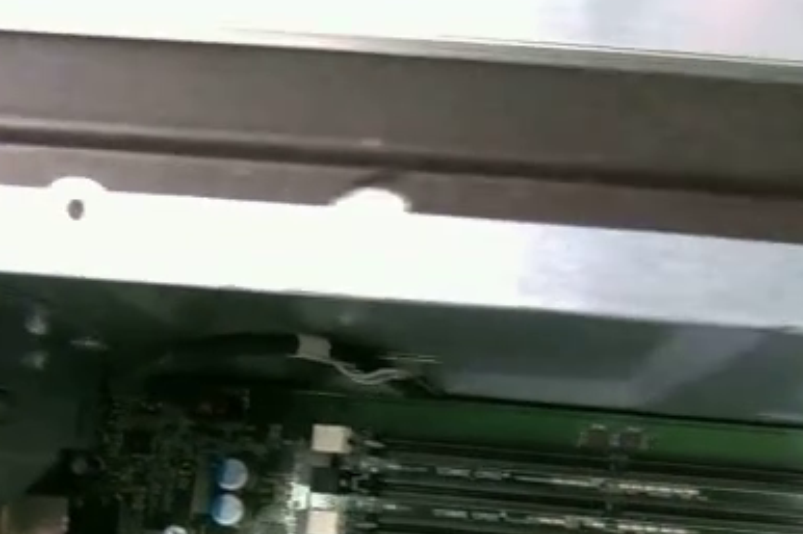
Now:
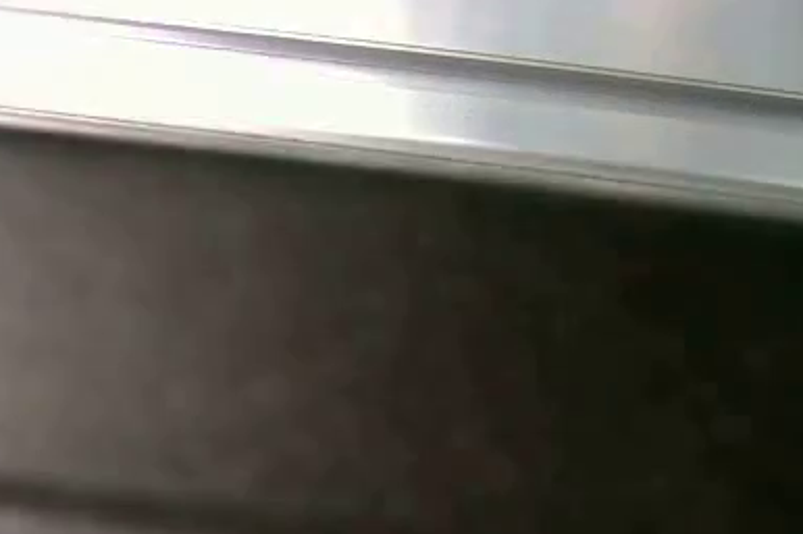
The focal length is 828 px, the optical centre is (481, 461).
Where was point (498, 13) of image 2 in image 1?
[656, 17]
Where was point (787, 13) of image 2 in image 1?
out of view
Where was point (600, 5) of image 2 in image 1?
[739, 7]
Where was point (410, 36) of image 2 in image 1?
[584, 39]
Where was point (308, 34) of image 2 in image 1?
[499, 41]
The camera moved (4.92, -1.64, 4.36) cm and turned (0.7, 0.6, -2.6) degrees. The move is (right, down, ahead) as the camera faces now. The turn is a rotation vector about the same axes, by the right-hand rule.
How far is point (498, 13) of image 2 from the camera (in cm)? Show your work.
In image 1: (656, 17)
Lens distortion: small
Corrected for the turn = (656, 17) rotated by (-0.7, -0.6, 2.6) degrees = (665, 39)
Shift in x = 665 − 498 = 167 px
Pixels from centre = 665 − 481 = 184 px
Depth = (focal length × move right − pixels from centre × move ahead) ÷ shift = (828 × 4.92 − 184 × 4.36) ÷ 167 = (4073.76 − 802.24) ÷ 167 = 3271.52 ÷ 167 = 19.6 cm
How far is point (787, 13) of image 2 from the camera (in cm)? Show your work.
In image 1: out of view, so can't triangulate
Depth ≈ 18.8 cm
